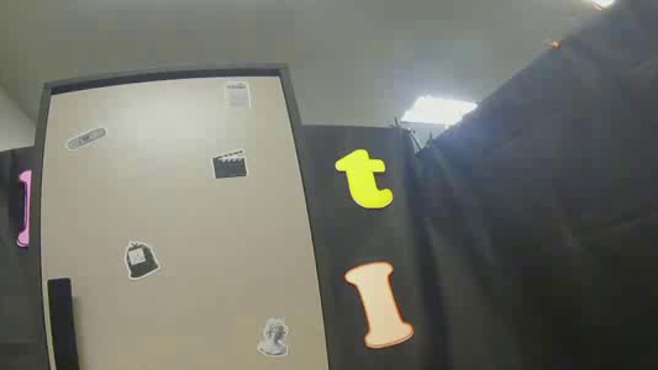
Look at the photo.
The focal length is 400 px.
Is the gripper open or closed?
Can't tell; no gripper is visible
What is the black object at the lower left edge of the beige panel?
A dark vertical handle
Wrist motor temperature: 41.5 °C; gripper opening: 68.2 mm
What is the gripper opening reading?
The gripper opening reading is 68.2 mm.
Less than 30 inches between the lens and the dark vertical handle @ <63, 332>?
Yes.
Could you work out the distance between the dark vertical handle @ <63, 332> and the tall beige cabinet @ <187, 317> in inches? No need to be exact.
Around 6 inches, point to point.
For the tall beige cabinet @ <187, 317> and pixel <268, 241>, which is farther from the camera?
That's pixel <268, 241>.
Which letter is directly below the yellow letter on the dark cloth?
A peach letter I
